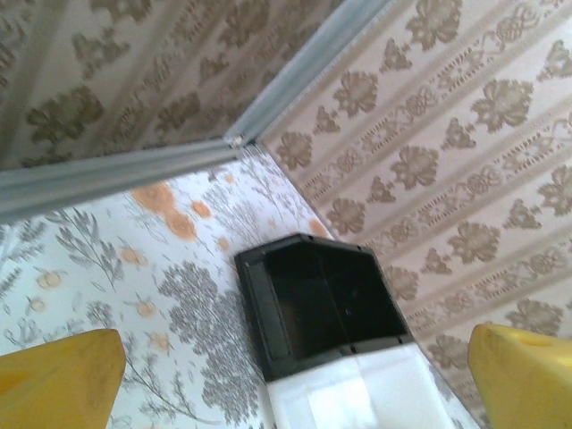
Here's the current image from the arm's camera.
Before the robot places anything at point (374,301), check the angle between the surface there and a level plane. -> about 87 degrees
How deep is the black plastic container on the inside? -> about 7.8 centimeters
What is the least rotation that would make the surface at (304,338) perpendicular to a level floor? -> about 89 degrees
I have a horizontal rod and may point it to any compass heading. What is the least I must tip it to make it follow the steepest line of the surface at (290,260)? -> about 90 degrees
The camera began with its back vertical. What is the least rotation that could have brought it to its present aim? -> about 31 degrees
